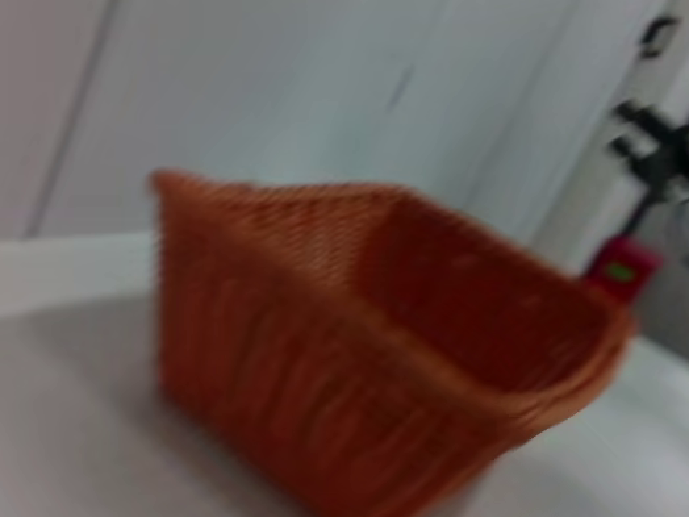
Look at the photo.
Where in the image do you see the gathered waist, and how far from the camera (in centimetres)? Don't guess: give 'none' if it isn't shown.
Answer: none
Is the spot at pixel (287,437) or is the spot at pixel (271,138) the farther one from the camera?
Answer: The spot at pixel (271,138).
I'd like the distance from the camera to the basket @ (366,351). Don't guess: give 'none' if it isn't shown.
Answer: 30.5 cm.
